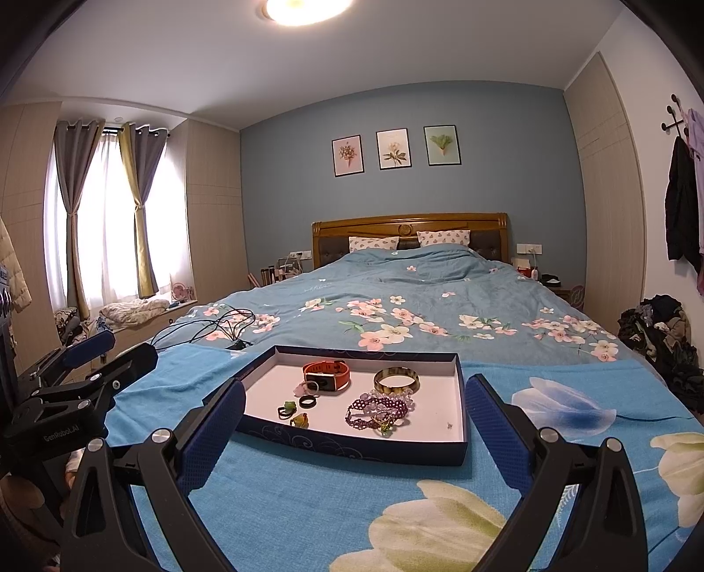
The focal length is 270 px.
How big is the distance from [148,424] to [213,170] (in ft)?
9.528

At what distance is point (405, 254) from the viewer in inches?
79.52

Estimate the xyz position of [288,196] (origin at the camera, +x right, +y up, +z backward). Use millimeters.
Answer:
(-682, 1137, -2637)

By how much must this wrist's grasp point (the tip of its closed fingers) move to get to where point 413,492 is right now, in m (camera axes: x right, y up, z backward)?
(0.050, -0.121, -0.054)

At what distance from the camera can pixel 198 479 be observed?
0.061m

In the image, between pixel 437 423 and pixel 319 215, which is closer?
pixel 437 423

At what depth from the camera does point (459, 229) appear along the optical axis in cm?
209.4

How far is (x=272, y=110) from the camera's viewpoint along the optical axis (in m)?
2.284

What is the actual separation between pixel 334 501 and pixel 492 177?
2.503 meters

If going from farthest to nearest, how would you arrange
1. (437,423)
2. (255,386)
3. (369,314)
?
(369,314) > (255,386) > (437,423)

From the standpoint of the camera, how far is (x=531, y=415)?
24.4 centimetres

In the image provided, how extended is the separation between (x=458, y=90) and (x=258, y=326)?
2.614 metres

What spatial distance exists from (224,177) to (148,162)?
0.921 m

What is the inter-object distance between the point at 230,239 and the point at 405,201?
1896 millimetres

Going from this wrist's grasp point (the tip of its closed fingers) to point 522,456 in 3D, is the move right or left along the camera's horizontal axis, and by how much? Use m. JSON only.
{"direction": "right", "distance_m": 0.048}

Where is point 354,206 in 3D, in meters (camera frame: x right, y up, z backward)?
(0.008, 0.933, -2.442)

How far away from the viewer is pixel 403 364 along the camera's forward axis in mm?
388

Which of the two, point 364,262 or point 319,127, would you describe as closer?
point 364,262

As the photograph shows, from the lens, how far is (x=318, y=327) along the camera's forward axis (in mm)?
729

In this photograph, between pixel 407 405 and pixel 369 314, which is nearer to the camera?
pixel 407 405

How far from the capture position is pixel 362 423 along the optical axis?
0.282 m

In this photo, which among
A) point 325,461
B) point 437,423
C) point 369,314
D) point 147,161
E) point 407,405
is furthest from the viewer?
point 147,161

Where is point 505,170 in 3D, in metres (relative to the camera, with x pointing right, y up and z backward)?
(1.333, 1.175, -1.889)

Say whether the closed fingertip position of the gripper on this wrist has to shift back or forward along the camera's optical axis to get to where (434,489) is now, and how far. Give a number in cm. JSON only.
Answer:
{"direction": "forward", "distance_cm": 5.3}

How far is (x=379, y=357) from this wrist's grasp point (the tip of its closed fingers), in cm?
27.6

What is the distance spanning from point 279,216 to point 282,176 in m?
0.442

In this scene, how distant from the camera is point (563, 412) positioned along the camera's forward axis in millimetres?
229
